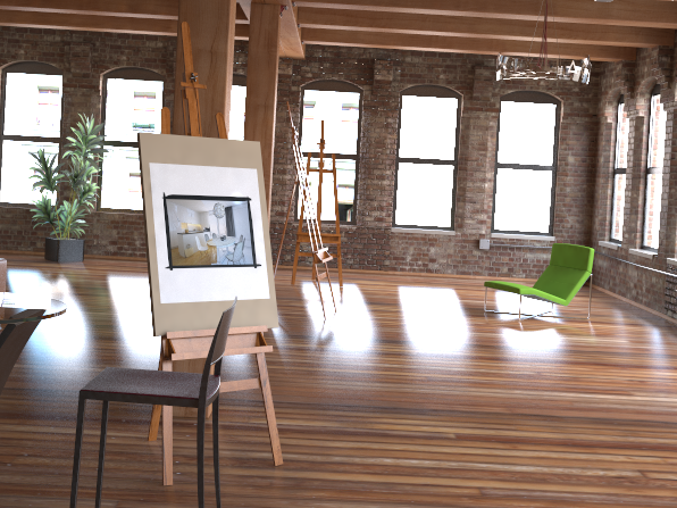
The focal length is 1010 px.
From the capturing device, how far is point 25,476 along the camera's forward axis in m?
4.56

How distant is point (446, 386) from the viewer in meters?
7.00

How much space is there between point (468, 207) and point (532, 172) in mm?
1120

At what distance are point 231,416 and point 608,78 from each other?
10.1 m

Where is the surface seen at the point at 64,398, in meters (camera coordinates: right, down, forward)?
(-1.63, 0.85, 6.07)

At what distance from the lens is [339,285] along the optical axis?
1299cm

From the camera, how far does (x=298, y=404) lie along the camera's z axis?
6248 millimetres

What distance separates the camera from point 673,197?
11497 millimetres

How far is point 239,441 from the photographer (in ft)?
17.5

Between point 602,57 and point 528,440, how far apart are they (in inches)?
330

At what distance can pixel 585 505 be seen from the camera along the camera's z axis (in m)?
4.57

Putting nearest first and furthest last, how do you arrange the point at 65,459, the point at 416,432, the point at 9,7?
the point at 65,459 < the point at 416,432 < the point at 9,7

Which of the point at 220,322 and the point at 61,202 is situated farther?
the point at 61,202

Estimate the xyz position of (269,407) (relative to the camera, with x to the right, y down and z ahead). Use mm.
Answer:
(-333, 742, 4946)

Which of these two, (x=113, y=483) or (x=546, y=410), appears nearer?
(x=113, y=483)

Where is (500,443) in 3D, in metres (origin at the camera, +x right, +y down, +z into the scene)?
(0.89, 1.03, 5.56)

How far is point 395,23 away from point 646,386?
5.60 metres

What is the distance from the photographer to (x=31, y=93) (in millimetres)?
14932

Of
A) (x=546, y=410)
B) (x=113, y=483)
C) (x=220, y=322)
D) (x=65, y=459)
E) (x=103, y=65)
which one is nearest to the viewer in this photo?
(x=220, y=322)

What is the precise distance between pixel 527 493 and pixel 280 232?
10.5 m

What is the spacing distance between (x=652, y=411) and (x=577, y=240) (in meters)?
8.63

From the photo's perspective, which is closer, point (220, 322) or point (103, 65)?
point (220, 322)

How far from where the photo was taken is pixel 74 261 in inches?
558
